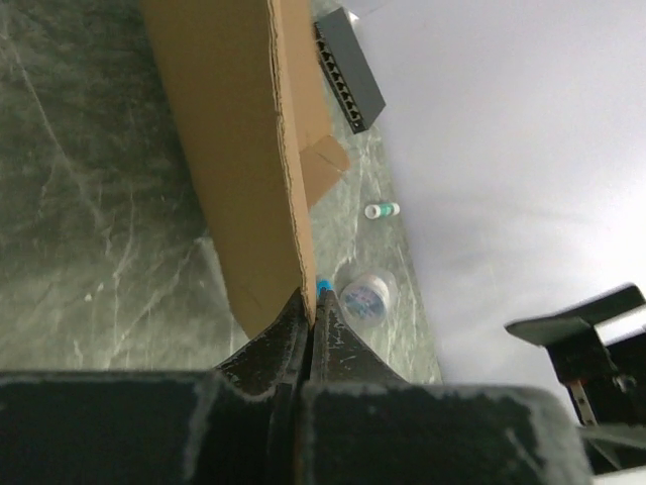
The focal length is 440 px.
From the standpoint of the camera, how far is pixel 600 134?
23.90 inches

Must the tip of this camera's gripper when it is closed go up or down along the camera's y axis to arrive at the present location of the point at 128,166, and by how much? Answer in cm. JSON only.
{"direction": "up", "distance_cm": 7.6}

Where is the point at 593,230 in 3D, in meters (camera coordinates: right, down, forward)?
(0.402, -0.017, 0.632)

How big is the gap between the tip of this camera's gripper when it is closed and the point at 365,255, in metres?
0.457

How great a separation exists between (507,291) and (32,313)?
0.660 metres

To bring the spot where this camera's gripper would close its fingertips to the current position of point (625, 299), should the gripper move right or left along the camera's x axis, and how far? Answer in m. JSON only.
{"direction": "right", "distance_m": 0.270}

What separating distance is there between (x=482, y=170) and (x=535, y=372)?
13.68 inches

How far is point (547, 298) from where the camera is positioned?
682 mm

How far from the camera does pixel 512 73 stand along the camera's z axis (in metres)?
0.655

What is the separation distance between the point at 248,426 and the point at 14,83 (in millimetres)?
318

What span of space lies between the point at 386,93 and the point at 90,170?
1.892 ft

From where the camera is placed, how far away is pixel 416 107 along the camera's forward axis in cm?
74.2

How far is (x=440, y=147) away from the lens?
732 mm

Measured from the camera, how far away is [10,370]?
0.244m

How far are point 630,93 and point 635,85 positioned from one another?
0.037 ft

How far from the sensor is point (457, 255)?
74.7cm

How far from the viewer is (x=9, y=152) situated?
0.872 ft

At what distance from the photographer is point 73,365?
27.1 cm

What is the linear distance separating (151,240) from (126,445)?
0.324m

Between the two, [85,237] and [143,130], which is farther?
[143,130]

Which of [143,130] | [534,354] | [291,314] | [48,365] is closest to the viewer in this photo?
[291,314]

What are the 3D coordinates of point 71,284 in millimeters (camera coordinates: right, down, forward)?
(-160, 27, 280)

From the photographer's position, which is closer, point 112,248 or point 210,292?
point 112,248

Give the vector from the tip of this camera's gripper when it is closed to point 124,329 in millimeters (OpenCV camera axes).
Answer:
(-135, 42, 153)

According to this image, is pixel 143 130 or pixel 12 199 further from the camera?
pixel 143 130

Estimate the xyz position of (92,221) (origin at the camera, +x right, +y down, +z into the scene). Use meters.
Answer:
(-0.156, -0.014, 0.299)

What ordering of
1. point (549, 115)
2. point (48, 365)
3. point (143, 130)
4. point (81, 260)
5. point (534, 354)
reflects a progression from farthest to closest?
point (534, 354) → point (549, 115) → point (143, 130) → point (81, 260) → point (48, 365)
